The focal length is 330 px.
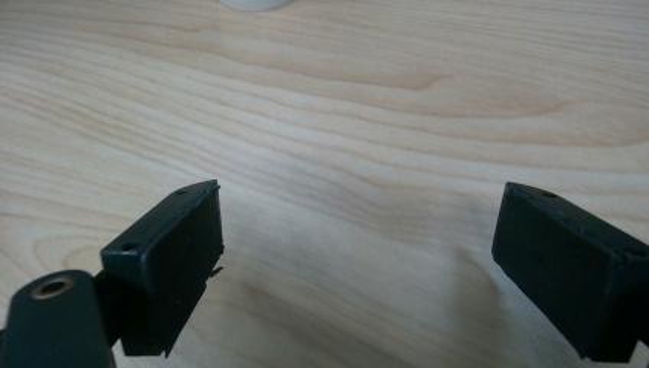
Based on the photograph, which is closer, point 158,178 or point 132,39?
point 158,178

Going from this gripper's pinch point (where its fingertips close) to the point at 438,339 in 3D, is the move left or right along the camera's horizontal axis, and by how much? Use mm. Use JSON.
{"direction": "right", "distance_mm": 25}

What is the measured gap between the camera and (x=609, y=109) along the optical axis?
0.140 metres

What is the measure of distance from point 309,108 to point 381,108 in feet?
0.106

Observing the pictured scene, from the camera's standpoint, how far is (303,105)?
0.152 meters

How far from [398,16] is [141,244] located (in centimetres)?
17.7

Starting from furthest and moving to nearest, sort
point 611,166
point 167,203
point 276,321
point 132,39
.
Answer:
point 132,39
point 611,166
point 276,321
point 167,203

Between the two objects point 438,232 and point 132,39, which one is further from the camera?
point 132,39

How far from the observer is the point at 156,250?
6.4 centimetres

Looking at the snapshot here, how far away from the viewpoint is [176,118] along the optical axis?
0.153 m

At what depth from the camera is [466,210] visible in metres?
0.120

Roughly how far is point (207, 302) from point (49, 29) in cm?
20.3

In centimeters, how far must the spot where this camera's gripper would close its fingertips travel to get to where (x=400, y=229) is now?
2.1

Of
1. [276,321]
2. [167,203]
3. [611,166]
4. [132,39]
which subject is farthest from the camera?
[132,39]

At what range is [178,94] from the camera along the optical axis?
16.1cm

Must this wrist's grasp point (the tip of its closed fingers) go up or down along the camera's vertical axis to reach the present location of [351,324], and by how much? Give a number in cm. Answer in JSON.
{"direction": "down", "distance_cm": 3.7}

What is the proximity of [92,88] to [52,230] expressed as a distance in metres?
0.080

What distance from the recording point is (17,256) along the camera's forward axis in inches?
4.75

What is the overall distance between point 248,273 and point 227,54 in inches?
4.71

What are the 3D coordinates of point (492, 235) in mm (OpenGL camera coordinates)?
(58, -18, -115)

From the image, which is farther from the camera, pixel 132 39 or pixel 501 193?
pixel 132 39

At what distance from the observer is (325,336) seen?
101 millimetres

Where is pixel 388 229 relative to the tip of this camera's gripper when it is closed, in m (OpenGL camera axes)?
(0.014, -0.010, -0.006)

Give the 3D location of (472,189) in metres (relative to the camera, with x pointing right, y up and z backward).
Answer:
(0.056, -0.002, -0.125)

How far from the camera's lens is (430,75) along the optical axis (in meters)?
0.157

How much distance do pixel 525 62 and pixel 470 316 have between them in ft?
0.409

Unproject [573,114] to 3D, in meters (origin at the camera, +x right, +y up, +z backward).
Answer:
(0.106, 0.029, -0.140)
